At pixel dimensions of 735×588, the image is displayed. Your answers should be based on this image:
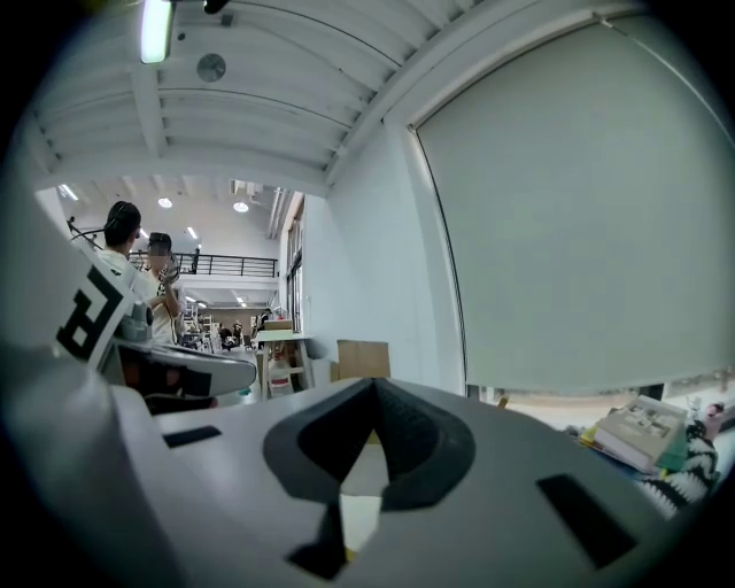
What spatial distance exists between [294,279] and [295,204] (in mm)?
2036

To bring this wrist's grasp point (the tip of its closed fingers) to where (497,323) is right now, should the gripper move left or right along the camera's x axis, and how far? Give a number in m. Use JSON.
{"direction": "right", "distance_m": 0.562}

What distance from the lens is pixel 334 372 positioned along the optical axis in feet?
4.90

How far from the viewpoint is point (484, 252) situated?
725mm

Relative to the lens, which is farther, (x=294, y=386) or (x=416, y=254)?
(x=294, y=386)

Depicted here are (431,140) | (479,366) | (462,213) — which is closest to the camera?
(479,366)

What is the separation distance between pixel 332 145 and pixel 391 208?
119.6 centimetres

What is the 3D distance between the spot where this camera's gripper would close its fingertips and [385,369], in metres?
0.96

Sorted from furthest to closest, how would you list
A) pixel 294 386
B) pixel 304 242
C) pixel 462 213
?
pixel 304 242 → pixel 294 386 → pixel 462 213

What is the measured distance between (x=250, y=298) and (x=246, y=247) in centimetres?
182.0

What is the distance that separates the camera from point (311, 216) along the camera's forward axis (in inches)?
94.82

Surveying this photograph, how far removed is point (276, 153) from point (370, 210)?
1.32 m

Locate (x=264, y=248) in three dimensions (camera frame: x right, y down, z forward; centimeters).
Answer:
(-362.3, -146.9, 518.5)

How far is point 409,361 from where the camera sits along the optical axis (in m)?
0.83

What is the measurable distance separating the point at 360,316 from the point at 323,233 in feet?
3.98

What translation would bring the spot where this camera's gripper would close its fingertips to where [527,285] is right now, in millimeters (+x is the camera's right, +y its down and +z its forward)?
(641, -81, 462)

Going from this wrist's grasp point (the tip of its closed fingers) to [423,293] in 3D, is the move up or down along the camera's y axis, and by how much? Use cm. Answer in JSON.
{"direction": "up", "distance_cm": 4.8}

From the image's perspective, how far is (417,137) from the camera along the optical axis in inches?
40.36

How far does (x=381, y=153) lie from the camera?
1066mm

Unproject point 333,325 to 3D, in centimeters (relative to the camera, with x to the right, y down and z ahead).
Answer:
(-36.7, 31.5, 159.4)

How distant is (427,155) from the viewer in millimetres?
969

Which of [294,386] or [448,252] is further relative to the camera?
[294,386]

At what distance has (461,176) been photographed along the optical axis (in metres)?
0.80

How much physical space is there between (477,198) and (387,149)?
2.384 feet

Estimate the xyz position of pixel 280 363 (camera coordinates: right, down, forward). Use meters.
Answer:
(-0.973, 0.756, 1.637)

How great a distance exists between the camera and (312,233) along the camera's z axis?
2.27 metres

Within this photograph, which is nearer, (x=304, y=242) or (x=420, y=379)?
(x=420, y=379)
